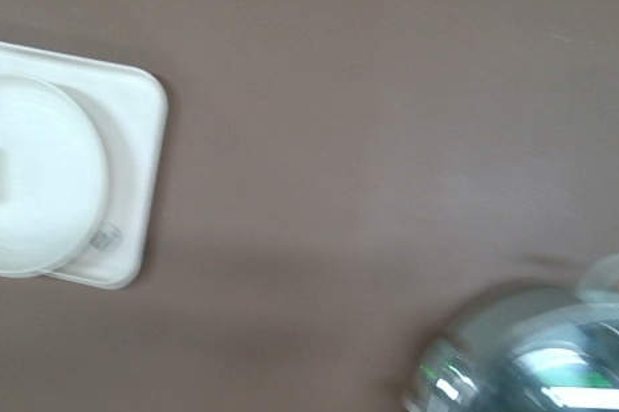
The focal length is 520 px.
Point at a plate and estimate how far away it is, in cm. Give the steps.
Position in the image: (20, 223)
Edges: (13, 76), (13, 276)
Size in pixels = 276 - 76 = 200 px
Actual size ~ 20.3 cm
Distance = focal length * actual size / size in pixels = 520 * 20.3 / 200 = 52.8 cm
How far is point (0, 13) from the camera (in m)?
0.510
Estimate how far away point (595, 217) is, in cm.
48.1
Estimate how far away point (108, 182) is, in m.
0.514
